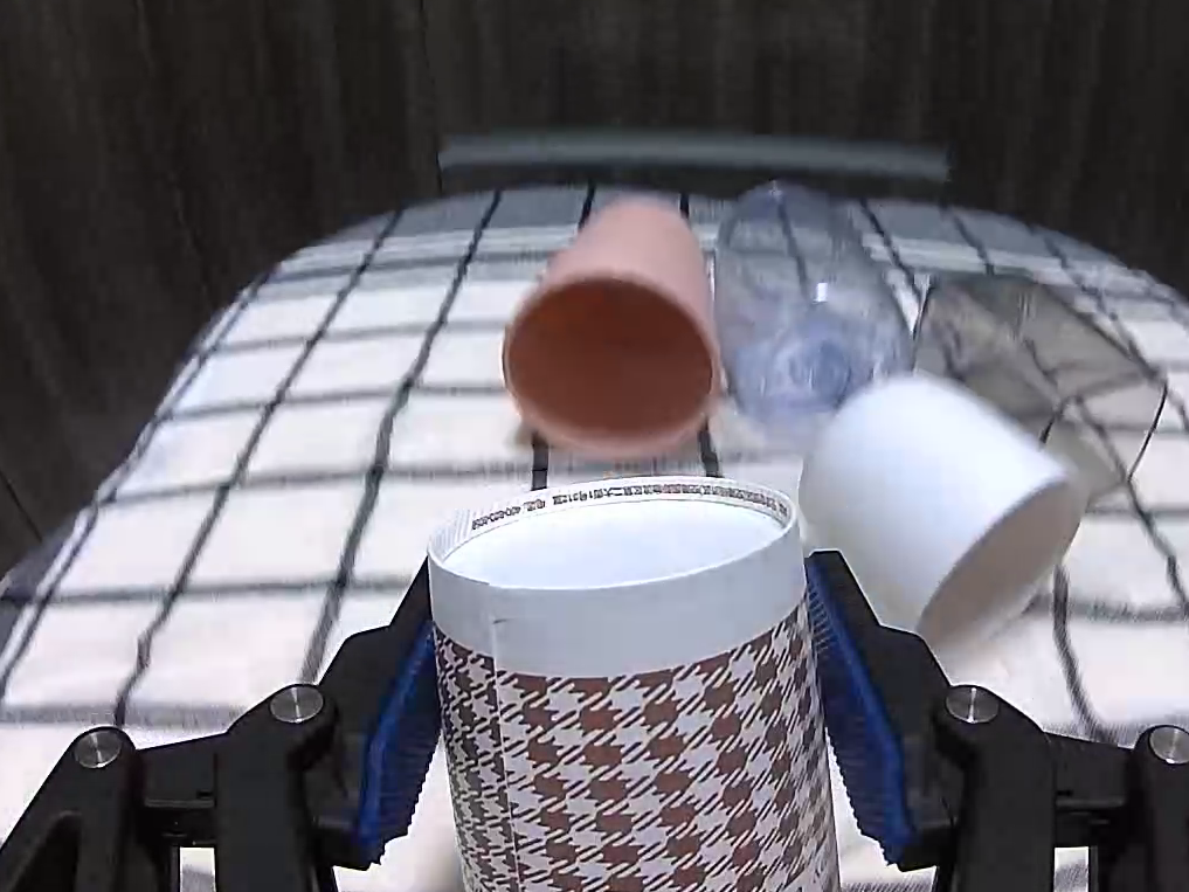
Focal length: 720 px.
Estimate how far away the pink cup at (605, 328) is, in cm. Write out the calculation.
Actual size ≈ 7.0 cm
Opposite edges: (502, 342), (712, 315)
Size in pixels = sqrt((712 - 502)^2 + (342 - 315)^2) = 212 px
Distance from the camera = focal length * actual size / size in pixels = 720 * 7.0 / 212 = 23.8 cm
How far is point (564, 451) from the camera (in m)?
0.263
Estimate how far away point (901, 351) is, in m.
0.251
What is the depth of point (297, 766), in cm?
6.6
